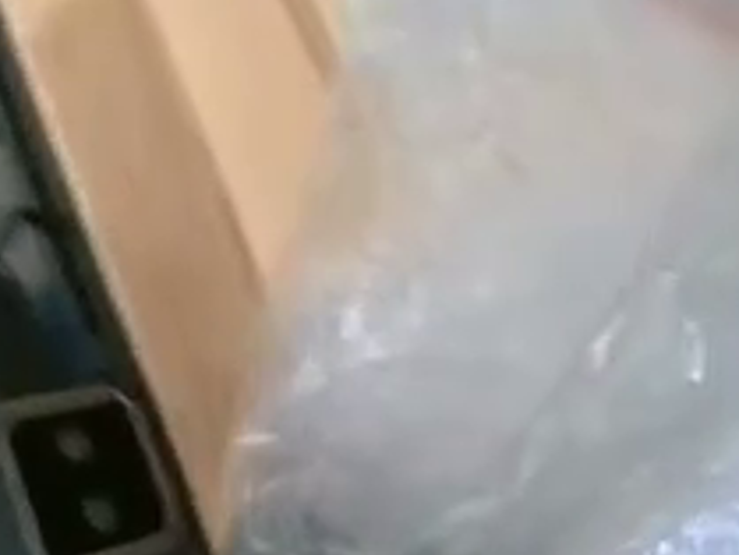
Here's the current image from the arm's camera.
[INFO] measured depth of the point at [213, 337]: 0.29 m.
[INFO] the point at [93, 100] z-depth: 0.31 m.
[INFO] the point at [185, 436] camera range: 0.30 m.
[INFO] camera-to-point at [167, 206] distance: 0.30 m.
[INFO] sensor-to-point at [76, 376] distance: 0.30 m.
